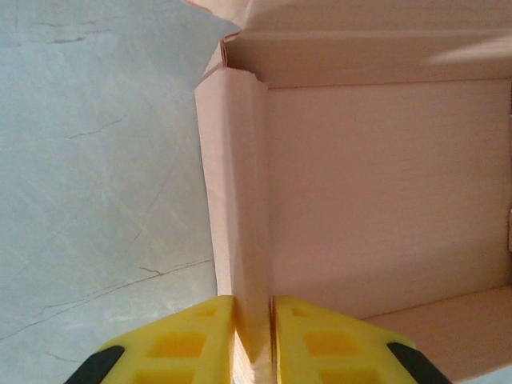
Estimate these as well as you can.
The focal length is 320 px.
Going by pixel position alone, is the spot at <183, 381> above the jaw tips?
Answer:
no
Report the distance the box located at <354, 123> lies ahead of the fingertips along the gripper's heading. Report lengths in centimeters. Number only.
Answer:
5.3
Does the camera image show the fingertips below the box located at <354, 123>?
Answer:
yes
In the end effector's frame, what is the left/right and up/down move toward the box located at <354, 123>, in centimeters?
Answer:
right: 3.9; up: 4.3
